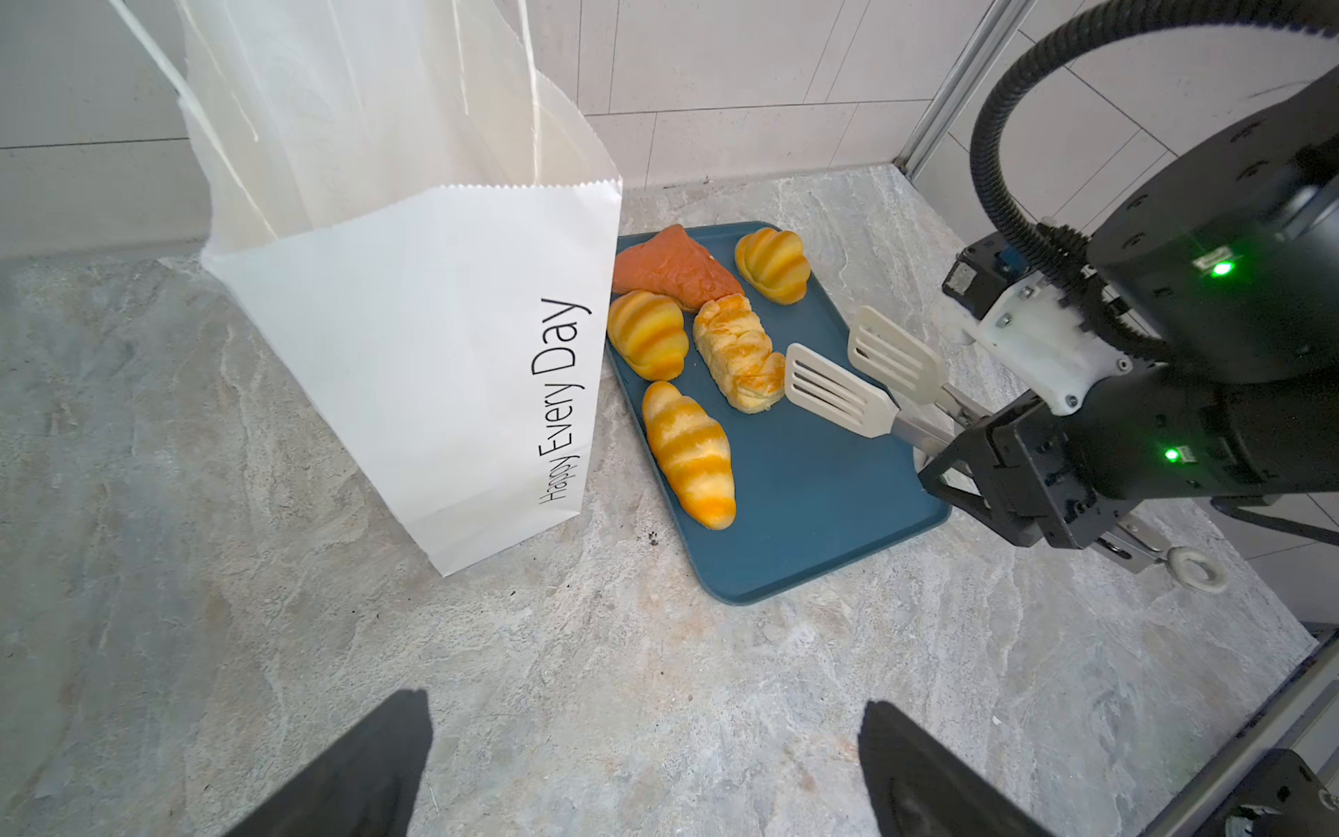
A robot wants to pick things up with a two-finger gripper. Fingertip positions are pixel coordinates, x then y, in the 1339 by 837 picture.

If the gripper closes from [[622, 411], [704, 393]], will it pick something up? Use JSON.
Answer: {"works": false, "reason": "off_balance"}

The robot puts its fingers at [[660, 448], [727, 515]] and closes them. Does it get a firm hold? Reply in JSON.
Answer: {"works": false, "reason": "too_narrow"}

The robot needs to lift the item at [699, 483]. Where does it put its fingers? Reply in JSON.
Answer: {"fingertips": [[644, 478], [738, 461]]}

